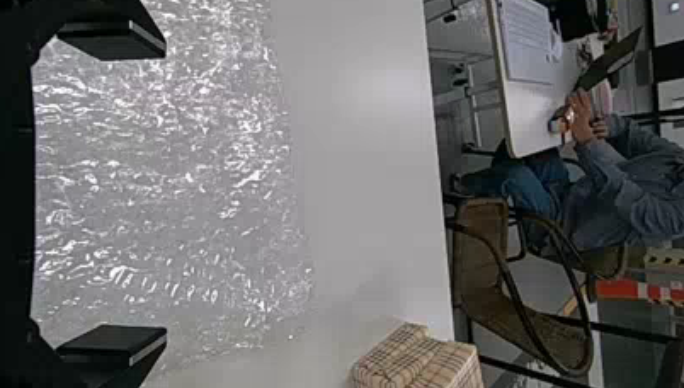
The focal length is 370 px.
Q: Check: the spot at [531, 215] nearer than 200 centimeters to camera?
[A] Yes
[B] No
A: A
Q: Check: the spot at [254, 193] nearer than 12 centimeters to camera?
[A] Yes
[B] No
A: B
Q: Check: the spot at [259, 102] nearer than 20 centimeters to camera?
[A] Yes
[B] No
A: B
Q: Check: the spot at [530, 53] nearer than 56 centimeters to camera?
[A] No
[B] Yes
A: A
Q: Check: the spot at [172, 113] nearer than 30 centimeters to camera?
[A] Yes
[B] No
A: A
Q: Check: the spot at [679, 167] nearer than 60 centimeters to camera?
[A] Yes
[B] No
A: B
